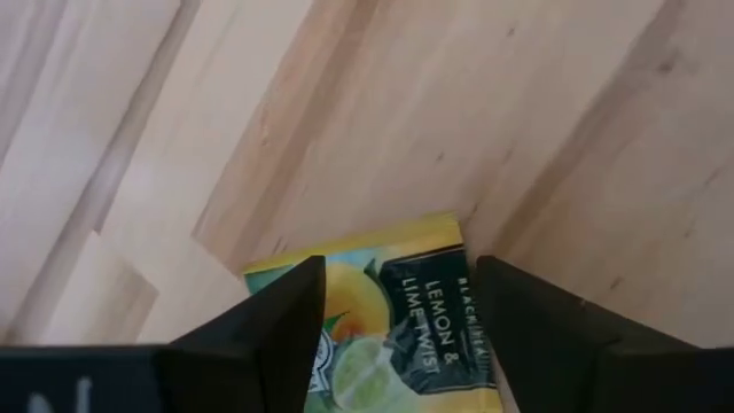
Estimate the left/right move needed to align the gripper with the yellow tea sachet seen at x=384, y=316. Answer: Left by 0.6 cm.
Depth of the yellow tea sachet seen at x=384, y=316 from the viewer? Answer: 11.4 cm.
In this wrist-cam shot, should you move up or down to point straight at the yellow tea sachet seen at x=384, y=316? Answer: Down.
